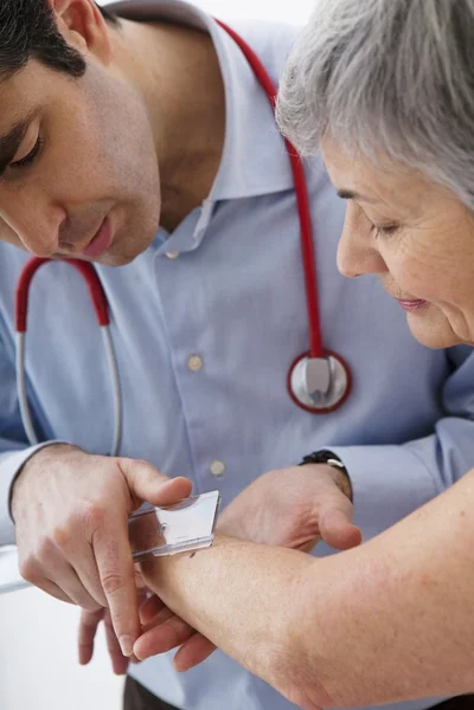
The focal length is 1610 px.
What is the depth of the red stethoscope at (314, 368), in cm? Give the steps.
Edges: (216, 20), (31, 444)
Real span ≈ 34.5 cm
Span in pixels = √((216 − 31)² + (444 − 20)²) = 463 px
Distance = focal length × real span ÷ span in pixels = 1610 × 34.5 ÷ 463 = 120.0 cm
